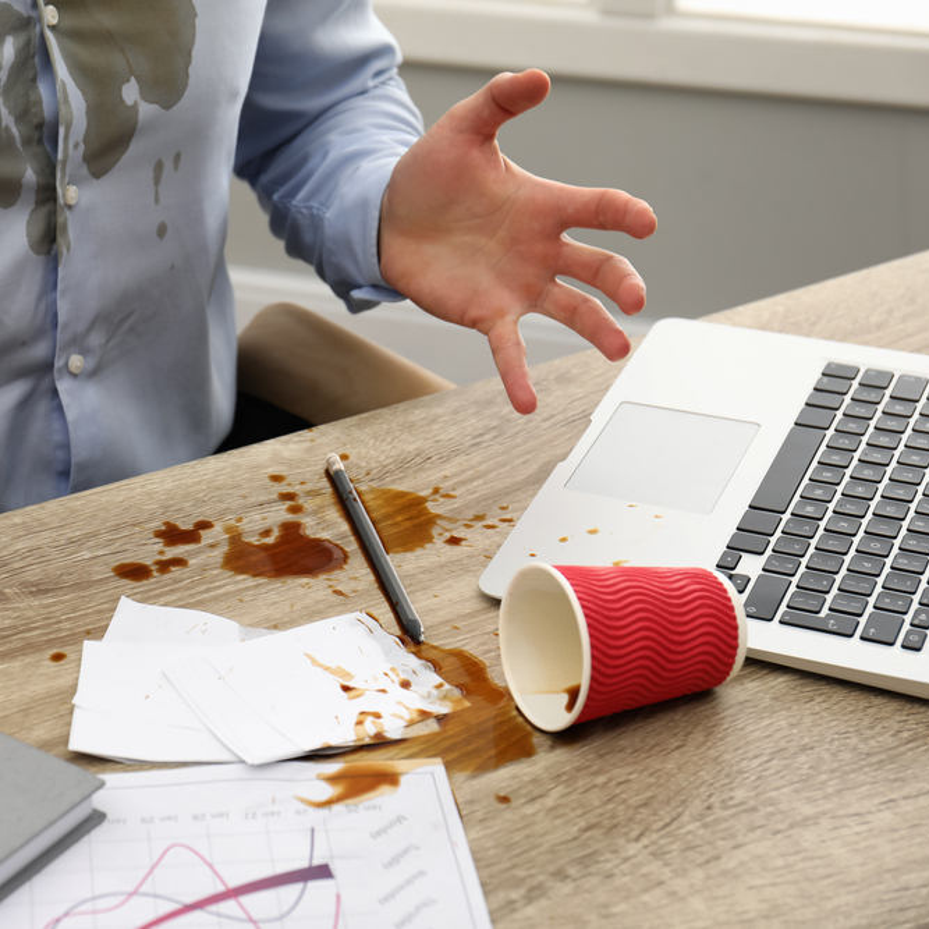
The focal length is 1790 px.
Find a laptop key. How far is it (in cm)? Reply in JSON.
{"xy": [787, 470], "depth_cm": 99.9}
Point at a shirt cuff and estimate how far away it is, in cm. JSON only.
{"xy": [360, 238], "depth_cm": 119.6}
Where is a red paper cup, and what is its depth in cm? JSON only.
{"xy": [614, 638], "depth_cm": 84.3}
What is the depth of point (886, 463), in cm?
99.5
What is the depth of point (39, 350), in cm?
119.3
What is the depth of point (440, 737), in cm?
86.1
